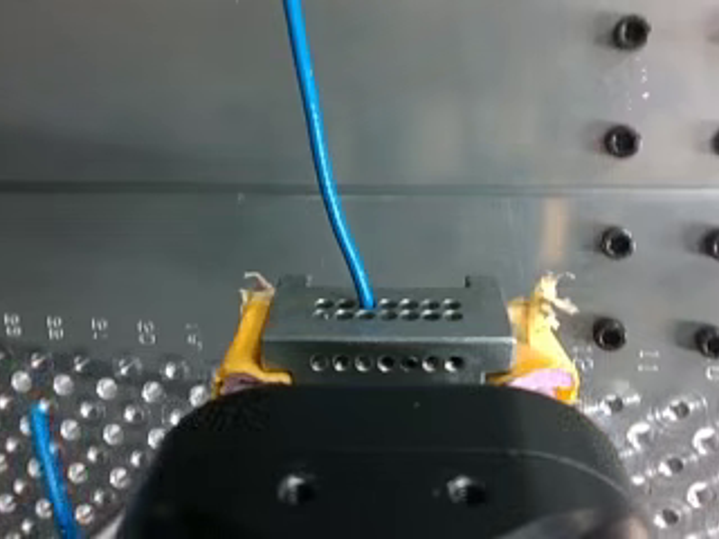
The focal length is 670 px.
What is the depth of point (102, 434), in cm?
27.5
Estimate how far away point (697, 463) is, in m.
0.220
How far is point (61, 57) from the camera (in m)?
0.234
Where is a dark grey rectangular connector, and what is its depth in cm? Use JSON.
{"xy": [434, 337], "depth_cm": 11.4}
